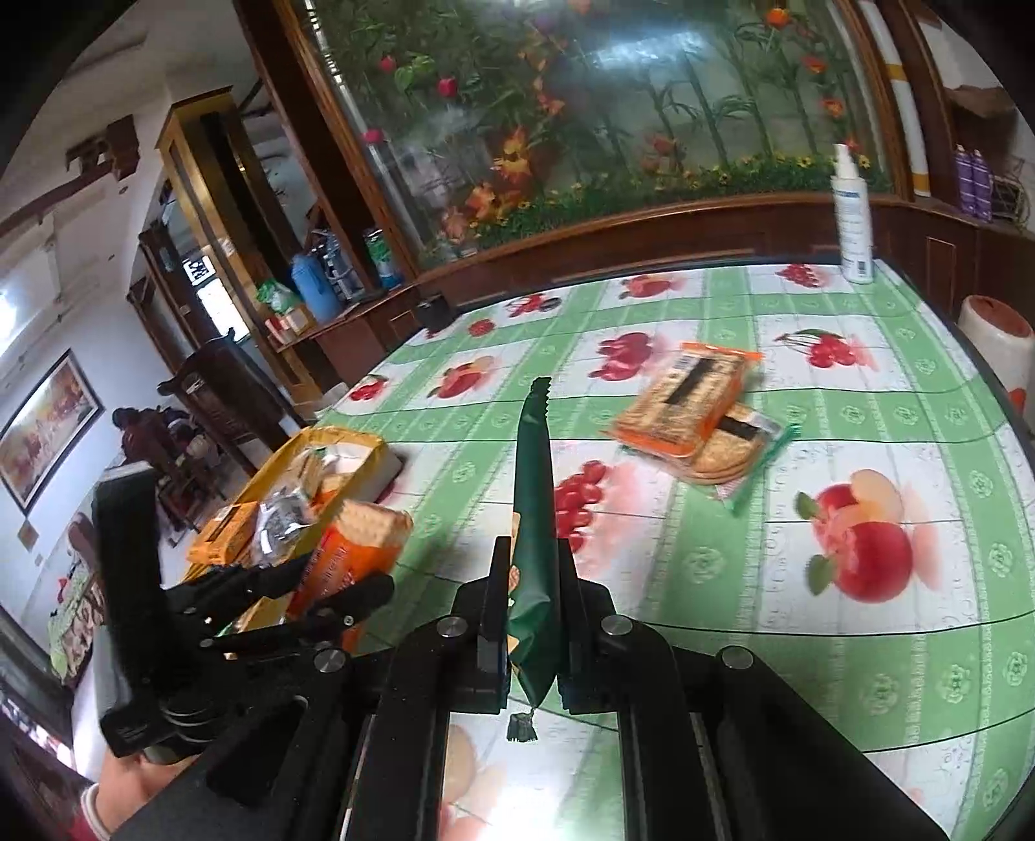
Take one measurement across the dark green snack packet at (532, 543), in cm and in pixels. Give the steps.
Real span ~ 1.0 cm
Endpoints: (512, 543), (556, 543)
Span in the image = 556 - 512 = 44 px
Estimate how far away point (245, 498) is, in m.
0.388
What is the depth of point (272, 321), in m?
1.766
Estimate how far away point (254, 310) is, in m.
1.791
